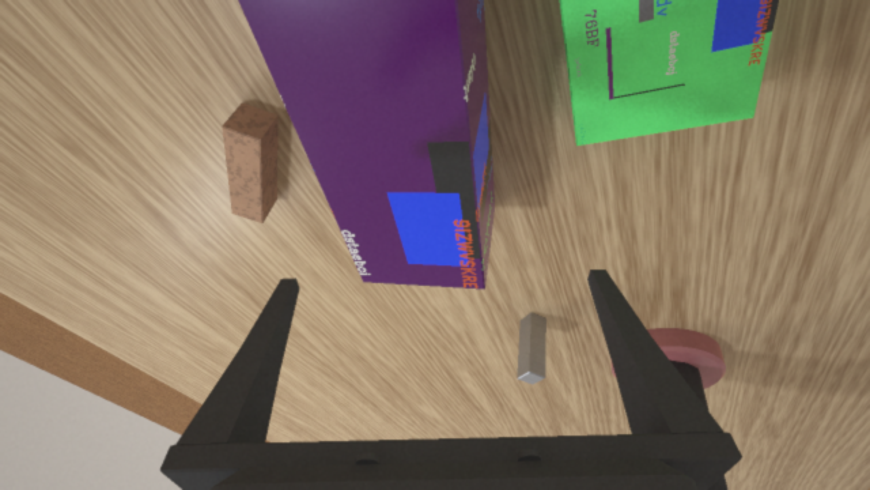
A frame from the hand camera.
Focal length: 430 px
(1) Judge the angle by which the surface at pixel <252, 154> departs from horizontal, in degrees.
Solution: 1°
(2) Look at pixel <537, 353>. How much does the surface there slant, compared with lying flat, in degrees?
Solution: 90°
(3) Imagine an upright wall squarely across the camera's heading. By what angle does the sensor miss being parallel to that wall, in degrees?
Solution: 40°
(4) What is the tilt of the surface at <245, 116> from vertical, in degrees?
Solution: 0°
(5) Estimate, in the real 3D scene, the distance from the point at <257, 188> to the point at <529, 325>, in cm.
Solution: 24.1 centimetres
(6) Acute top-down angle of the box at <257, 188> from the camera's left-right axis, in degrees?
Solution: 73°
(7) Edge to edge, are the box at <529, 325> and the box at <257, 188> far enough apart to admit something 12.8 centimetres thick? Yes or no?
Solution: Yes
